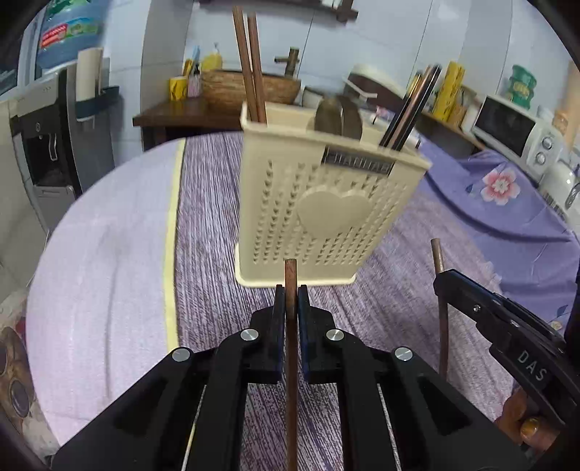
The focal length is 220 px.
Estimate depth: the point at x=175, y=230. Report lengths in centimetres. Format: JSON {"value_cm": 24.2}
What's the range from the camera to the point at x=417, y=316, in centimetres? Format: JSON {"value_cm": 22.0}
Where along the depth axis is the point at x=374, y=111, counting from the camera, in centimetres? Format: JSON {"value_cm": 65.8}
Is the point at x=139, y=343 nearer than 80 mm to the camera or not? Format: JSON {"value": false}
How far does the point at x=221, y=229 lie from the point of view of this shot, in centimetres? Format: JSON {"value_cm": 25.7}
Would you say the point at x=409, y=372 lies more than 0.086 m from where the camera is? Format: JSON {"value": false}
